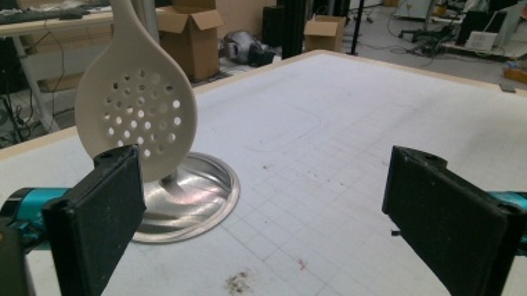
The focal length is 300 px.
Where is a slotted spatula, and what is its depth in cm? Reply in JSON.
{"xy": [134, 101], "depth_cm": 22.4}
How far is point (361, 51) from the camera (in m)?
3.181
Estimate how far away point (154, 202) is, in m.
0.299
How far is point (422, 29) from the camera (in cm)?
361.3
